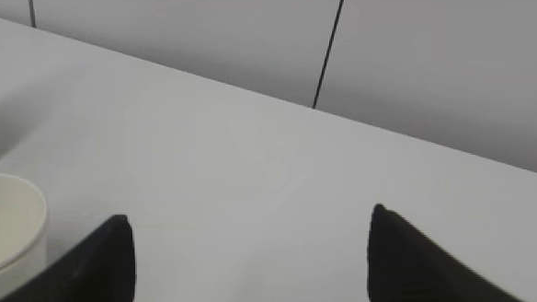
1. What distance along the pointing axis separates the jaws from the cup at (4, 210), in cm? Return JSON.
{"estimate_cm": 12.3}
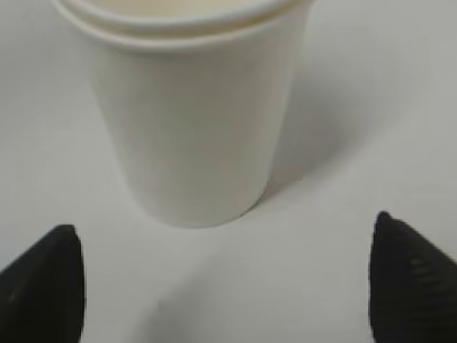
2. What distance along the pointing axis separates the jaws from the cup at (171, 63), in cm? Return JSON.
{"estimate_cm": 2.4}
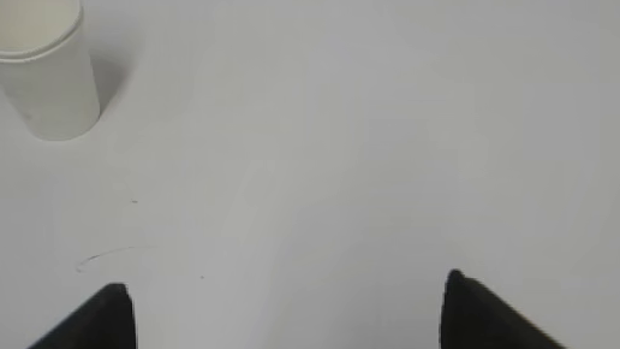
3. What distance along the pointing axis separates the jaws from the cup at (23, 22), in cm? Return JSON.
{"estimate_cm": 30.1}
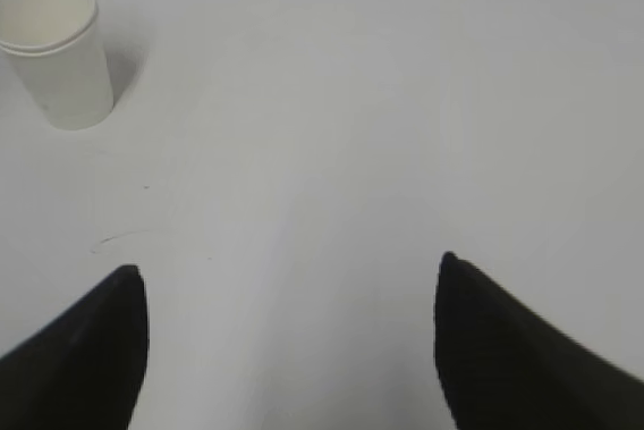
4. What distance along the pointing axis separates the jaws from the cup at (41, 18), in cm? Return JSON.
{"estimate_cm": 30.2}
